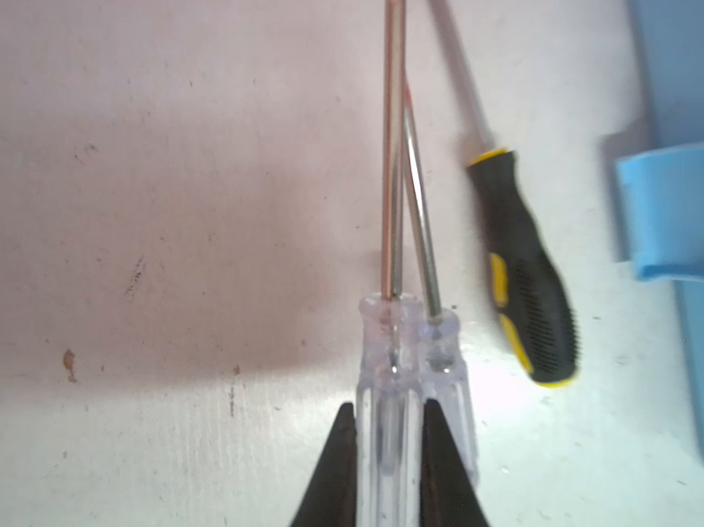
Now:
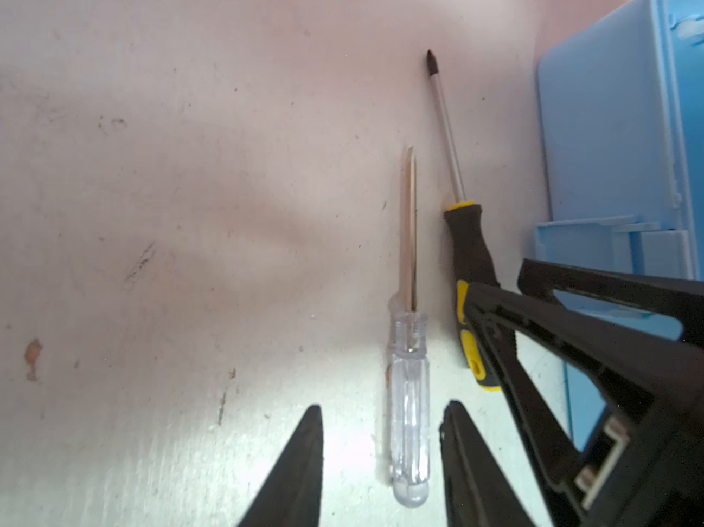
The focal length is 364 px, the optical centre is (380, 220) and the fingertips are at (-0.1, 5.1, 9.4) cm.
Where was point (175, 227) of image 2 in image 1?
[158, 239]
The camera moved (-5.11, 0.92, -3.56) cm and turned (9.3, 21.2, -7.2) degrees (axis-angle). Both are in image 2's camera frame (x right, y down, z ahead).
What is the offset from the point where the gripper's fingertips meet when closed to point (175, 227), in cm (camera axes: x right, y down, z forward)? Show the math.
In image 1: (158, 239)
Lens distortion: small
Without the rotation = (158, 239) rotated by (-9.3, -21.2, 7.2) degrees = (-110, 269)
Shift in x = -110 - 175 = -285 px
Pixels from centre = -110 - 380 = -490 px
Depth = (focal length * move right - pixels from centre * move ahead) / shift = (364 * (-5.11) - (-490) * (-3.56)) / (-285) = (-1860.04 - 1744.4) / (-285) = -3604.44 / (-285) = 12.6 cm
Right of the camera = (x - centre x) * depth / focal length = (175 - 380) * 12.6 / 364 = -7.1 cm
Down from the camera = (y - centre y) * depth / focal length = (227 - 220) * 12.6 / 364 = 0.2 cm
From the fingertips = (right, down, depth) - fingertips = (-7.1, 0.2, 12.6) - (-0.1, 5.1, 9.4) = (-7.0, -4.9, 3.2) cm
If I closed now, would that point be between the fingertips? no
